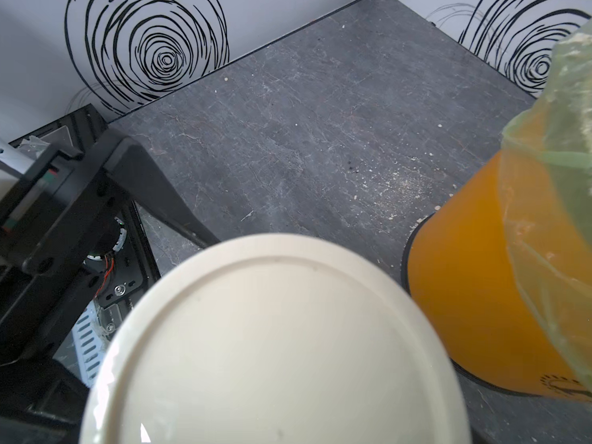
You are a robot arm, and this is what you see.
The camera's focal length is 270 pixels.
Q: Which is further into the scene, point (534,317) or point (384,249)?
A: Point (384,249).
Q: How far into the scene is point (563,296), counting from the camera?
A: 0.162 m.
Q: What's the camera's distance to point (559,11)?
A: 0.477 m.
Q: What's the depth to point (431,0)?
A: 0.620 m.
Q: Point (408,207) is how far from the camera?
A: 0.434 m.
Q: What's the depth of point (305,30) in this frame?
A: 0.613 m.
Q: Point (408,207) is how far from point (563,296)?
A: 0.280 m.
